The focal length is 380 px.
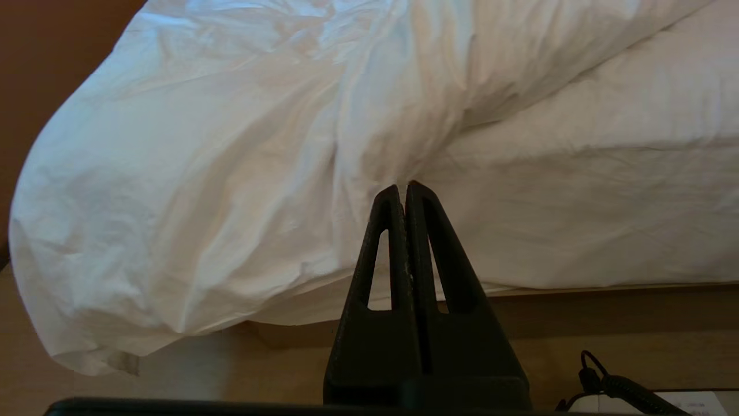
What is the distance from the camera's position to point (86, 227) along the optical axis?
0.42 m

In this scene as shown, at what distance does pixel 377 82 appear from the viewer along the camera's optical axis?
323 mm

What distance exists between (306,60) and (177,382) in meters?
0.74

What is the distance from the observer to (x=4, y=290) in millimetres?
1050

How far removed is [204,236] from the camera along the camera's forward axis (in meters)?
0.37

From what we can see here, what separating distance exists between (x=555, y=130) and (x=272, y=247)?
32.1cm

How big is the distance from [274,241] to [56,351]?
390mm

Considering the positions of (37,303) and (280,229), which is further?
(37,303)

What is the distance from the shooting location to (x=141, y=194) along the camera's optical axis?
0.38 meters

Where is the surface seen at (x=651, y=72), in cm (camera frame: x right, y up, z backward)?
(31.8, 15.9, -41.8)

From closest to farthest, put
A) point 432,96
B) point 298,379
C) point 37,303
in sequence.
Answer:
point 432,96 → point 37,303 → point 298,379

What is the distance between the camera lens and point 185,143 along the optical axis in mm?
380

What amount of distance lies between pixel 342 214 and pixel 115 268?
0.28 metres

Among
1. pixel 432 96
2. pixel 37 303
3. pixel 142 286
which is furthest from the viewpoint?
pixel 37 303

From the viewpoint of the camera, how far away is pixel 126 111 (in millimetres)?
428

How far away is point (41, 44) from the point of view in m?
1.33

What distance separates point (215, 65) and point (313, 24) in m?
0.20

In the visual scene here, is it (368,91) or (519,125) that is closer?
(368,91)

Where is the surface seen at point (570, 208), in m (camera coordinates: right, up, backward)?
(0.239, 0.005, -0.444)

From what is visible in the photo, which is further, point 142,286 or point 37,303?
point 37,303

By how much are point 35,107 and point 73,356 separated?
4.152ft

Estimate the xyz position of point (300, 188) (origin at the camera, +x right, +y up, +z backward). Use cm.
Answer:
(-6.1, 2.1, -32.9)

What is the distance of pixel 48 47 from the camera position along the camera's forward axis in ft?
4.44
